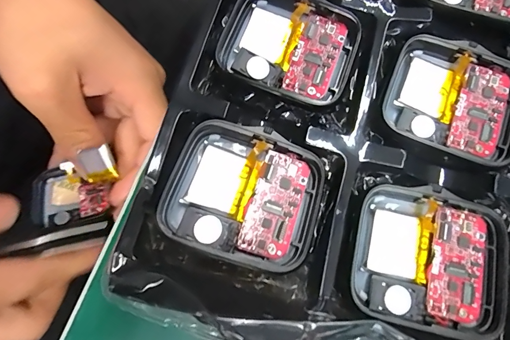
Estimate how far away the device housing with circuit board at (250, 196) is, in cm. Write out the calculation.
Endpoints: (175, 167), (316, 224)
Physical span ≈ 4.4 cm
Span in pixels = √((316 − 175)² + (224 − 167)²) = 152 px
Focal length ≈ 340 px
Distance from the camera = focal length × physical span ÷ span in pixels = 340 × 4.4 ÷ 152 = 9.8 cm
